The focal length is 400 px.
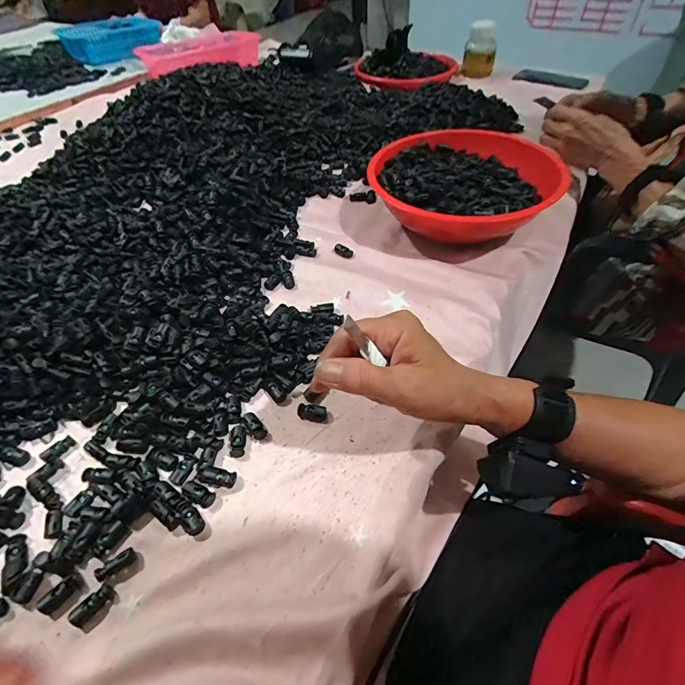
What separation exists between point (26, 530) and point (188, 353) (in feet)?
0.622

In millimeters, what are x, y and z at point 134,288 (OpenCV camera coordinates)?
(-239, -62, 456)

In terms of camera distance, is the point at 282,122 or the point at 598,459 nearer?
the point at 598,459

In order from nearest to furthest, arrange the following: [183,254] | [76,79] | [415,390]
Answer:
[415,390] < [183,254] < [76,79]

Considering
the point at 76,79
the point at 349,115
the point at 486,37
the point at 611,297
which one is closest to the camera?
the point at 611,297

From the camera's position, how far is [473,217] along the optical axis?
44.2 centimetres

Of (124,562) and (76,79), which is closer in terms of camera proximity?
(124,562)

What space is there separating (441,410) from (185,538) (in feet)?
0.731

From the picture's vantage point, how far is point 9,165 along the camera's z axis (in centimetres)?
74.4

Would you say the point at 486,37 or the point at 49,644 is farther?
the point at 486,37

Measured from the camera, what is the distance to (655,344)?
60.6 cm

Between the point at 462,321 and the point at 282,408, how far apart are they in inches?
8.41

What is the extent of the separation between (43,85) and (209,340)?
3.686ft

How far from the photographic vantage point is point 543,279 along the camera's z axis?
1.690 ft

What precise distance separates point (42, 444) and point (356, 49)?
3.895ft

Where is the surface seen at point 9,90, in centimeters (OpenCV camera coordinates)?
(-84.5, -63.8, 100.8)

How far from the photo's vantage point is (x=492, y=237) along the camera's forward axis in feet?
1.583

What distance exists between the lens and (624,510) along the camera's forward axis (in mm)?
324

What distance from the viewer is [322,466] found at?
34.4 centimetres

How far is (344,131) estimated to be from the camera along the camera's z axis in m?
0.722

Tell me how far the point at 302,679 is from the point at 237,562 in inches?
3.38

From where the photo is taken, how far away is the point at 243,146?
623 mm

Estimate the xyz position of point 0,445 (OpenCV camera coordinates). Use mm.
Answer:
(-308, 93, 358)
